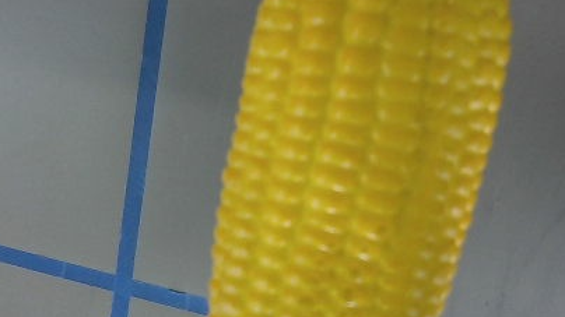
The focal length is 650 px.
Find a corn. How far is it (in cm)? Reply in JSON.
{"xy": [381, 49], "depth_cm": 12.0}
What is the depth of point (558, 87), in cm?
28.5
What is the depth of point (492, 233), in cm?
30.3
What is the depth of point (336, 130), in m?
0.122
